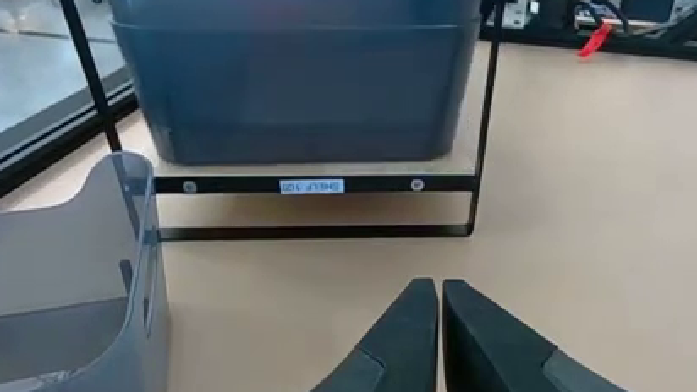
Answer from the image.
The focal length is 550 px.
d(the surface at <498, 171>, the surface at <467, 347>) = 33.8 centimetres
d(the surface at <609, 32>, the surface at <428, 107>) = 46.5 centimetres
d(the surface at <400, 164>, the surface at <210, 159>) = 10.8 centimetres
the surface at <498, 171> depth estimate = 40.2 centimetres
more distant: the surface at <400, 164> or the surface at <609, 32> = the surface at <609, 32>
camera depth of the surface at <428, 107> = 29.4 centimetres
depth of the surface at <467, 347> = 8.0 centimetres
